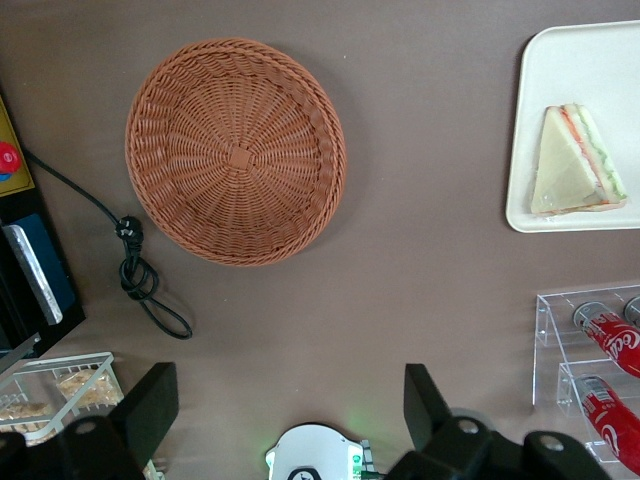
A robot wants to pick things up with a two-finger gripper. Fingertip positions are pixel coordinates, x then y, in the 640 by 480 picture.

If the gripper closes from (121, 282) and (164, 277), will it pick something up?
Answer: Yes

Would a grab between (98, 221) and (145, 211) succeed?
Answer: No

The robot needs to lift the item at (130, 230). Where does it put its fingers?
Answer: [[120, 258], [163, 290]]

